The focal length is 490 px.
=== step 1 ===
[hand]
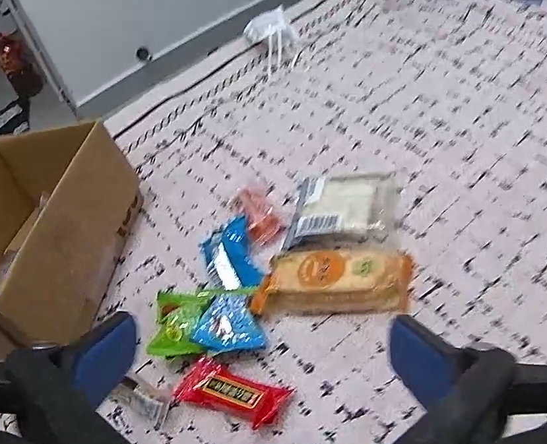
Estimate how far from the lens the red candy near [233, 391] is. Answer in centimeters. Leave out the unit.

27.6

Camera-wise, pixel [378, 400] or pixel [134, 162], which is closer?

pixel [378, 400]

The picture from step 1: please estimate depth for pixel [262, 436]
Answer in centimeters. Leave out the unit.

26.7

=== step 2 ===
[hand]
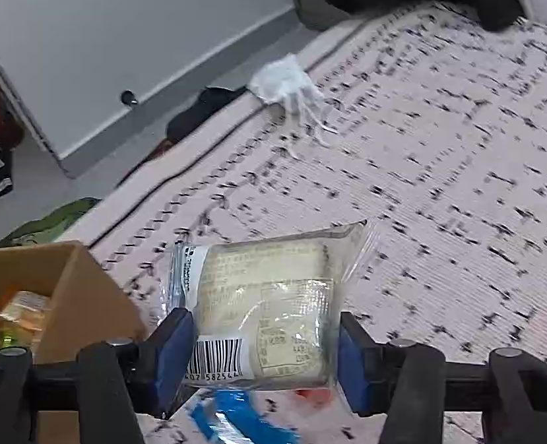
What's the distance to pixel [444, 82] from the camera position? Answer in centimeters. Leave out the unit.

40.3

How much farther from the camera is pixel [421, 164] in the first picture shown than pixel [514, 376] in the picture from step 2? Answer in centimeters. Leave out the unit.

29.4

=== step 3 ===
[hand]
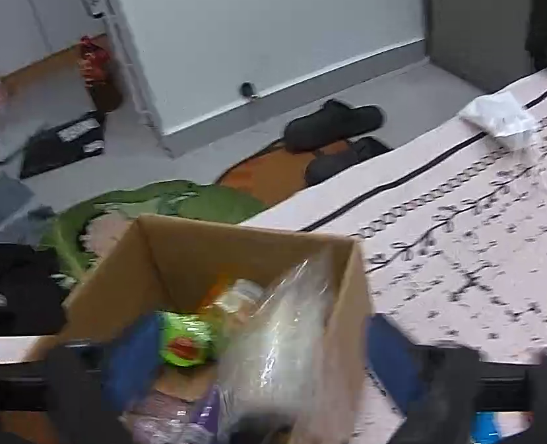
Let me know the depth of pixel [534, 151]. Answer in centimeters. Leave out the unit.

40.5

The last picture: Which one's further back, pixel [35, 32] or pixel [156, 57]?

pixel [35, 32]

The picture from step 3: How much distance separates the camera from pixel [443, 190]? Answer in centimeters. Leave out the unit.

40.1

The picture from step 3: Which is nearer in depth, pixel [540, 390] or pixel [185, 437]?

pixel [540, 390]

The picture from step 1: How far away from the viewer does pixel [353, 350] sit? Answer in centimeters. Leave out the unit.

28.9

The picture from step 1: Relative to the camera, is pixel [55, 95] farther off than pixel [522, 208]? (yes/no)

Yes

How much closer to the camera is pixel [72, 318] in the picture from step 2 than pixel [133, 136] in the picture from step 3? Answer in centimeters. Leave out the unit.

124.7

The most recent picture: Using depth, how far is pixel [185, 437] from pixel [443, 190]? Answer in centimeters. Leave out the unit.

28.6

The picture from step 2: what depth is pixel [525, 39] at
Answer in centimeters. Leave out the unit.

39.4

